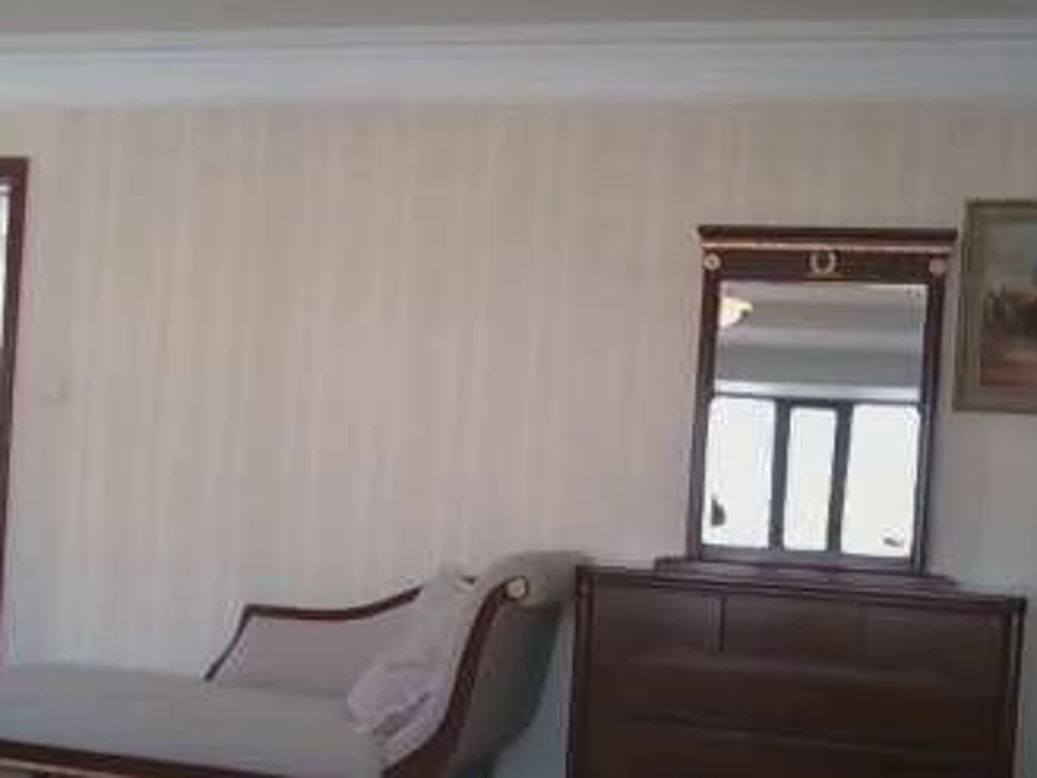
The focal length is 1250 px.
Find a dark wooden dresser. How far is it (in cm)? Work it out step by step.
Pixel: (836, 684)
Endpoints: (575, 680), (1014, 696)
Size in pixels = sqrt((1014 - 575)^2 + (696 - 680)^2) = 439 px
Actual size: about 113.4 cm
Depth = focal length * actual size / size in pixels = 1250 * 113.4 / 439 = 322.9 cm
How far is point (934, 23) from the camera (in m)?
3.560
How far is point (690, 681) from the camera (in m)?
3.300
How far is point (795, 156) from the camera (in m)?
3.707
